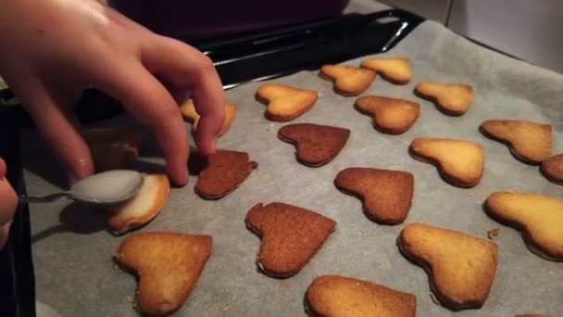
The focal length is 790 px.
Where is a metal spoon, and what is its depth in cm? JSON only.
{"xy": [97, 188], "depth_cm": 48.9}
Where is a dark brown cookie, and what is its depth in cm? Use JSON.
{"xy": [287, 236], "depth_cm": 48.6}
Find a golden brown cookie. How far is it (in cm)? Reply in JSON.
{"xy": [452, 263], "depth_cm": 46.6}
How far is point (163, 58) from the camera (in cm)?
51.1
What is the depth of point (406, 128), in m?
0.58
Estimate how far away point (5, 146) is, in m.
0.54
